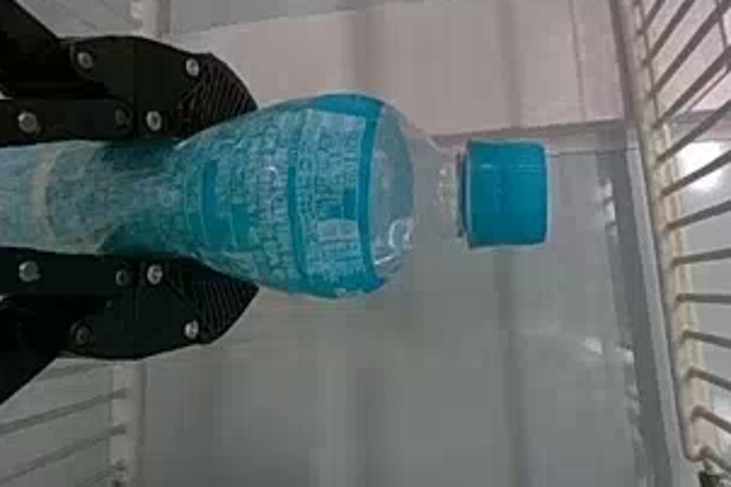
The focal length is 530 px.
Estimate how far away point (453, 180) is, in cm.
14.5
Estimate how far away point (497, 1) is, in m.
0.296
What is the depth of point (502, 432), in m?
0.277
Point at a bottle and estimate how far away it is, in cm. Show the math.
Pixel: (301, 195)
Edge pixels: (265, 110), (265, 284)
Size in the image = 284 - 110 = 174 px
Actual size ≈ 4.5 cm
Distance = focal length × actual size / size in the image = 530 × 4.5 / 174 = 13.7 cm
